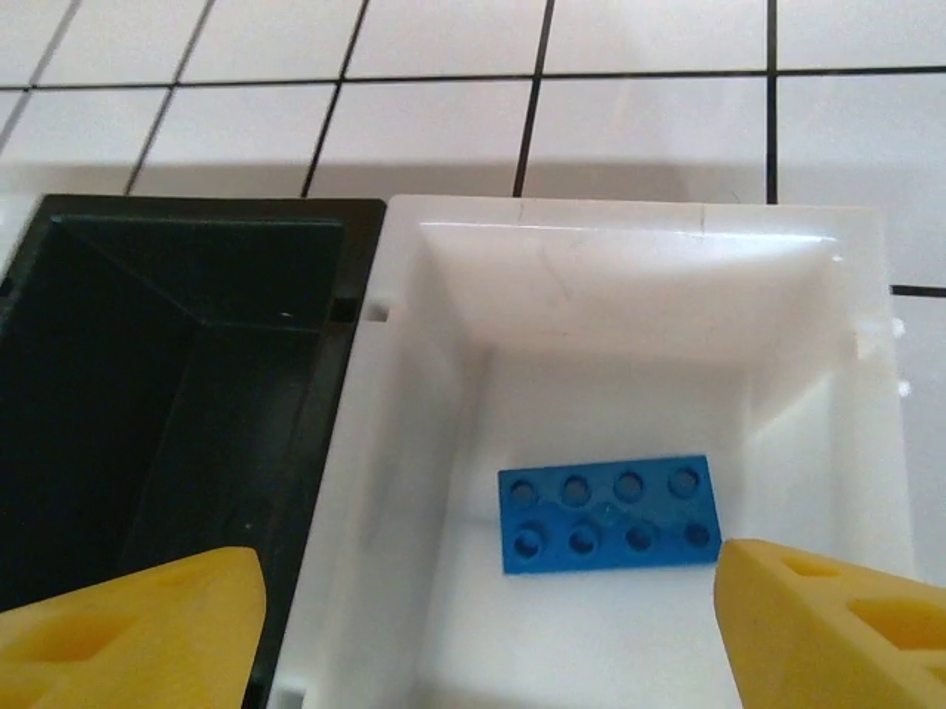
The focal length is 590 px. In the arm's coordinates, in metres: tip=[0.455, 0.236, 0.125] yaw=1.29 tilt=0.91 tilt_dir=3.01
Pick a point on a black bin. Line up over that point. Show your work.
Black bin: pixel (161, 370)
Going straight down, the gripper lands at: (546, 602)
Offset right in the image ≈ -0.144 m
Offset up in the image ≈ 0.087 m
Image right, in the arm's axes = (cos(yaw), sin(yaw)) = (cos(1.29), sin(1.29)) = (0.277, 0.961)
Image up, in the arm's axes = (-sin(yaw), cos(yaw)) = (-0.961, 0.277)
Move = offset right · image right + offset up · image up = -0.144 · (0.277, 0.961) + 0.087 · (-0.961, 0.277) = (-0.123, -0.114) m
Target = tip + move = (0.455, 0.236) + (-0.123, -0.114) = (0.332, 0.122) m
Distance to move = √((-0.123)² + (-0.114)²) = 0.168 m
Lined up already (within 0.02 m)? 0.168 ≥ 0.02, so no
